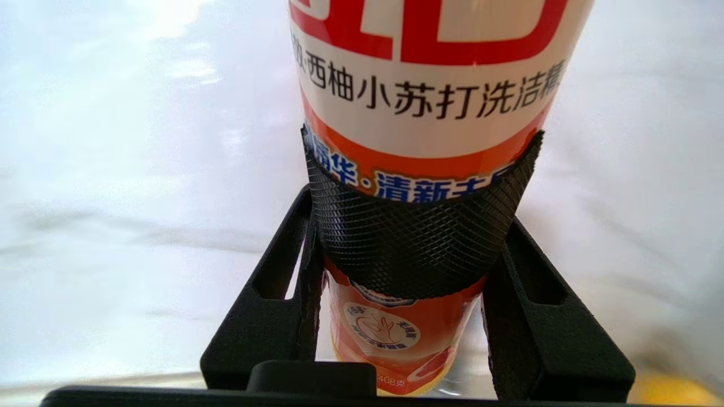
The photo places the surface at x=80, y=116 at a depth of 10.8 in.
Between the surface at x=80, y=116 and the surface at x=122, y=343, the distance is 12.5 in.
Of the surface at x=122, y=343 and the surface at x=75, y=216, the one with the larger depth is the surface at x=122, y=343.
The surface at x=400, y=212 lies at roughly 2.9 in from the camera.
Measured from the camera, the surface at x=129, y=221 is 13.4 in away.
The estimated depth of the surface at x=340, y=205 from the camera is 3.1 in.
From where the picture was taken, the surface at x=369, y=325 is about 4.1 in away.
